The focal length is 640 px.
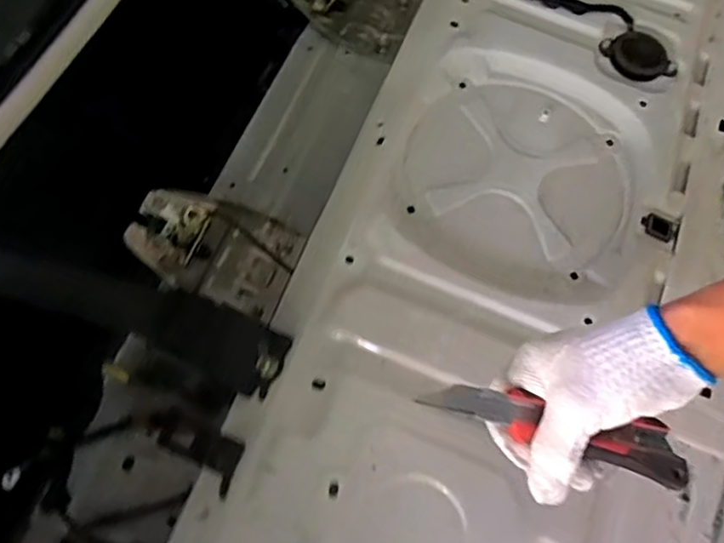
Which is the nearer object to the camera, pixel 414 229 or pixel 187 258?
pixel 414 229

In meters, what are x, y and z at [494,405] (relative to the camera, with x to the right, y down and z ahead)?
(0.084, 0.085, 0.406)

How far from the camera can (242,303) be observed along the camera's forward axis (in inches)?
25.73

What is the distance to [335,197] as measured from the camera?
604 millimetres

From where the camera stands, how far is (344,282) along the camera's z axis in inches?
22.01

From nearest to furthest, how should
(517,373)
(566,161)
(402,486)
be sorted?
(517,373)
(402,486)
(566,161)

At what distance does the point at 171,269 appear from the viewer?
649mm

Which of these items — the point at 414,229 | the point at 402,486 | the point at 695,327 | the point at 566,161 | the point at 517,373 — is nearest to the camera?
the point at 695,327

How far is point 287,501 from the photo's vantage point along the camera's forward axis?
0.472 metres

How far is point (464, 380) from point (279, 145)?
1.189ft

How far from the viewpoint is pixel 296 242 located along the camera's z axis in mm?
700

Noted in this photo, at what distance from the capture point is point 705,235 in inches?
24.86

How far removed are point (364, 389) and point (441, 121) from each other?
29.3 cm

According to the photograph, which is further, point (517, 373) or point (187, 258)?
point (187, 258)

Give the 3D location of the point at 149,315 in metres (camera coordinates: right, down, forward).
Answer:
(-0.182, 0.037, 0.542)

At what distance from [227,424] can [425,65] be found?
418mm

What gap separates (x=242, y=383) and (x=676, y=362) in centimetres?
32.2

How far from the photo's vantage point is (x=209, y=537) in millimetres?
476

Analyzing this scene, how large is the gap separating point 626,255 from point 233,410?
39.3 cm

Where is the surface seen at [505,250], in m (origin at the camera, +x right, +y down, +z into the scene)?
(0.136, -0.020, 0.607)

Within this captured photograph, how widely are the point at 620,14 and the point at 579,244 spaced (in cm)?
29.2

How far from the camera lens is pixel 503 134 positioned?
0.659 metres

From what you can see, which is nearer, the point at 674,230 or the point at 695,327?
the point at 695,327
